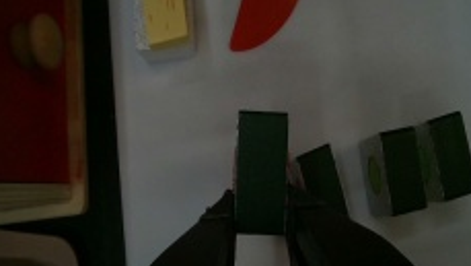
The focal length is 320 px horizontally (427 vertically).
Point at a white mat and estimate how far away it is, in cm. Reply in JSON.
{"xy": [379, 31], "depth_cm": 22.5}
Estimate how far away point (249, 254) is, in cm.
21.9
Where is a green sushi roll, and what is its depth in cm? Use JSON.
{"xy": [410, 168], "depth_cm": 18.5}
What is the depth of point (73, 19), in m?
0.227
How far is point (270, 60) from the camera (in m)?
0.225
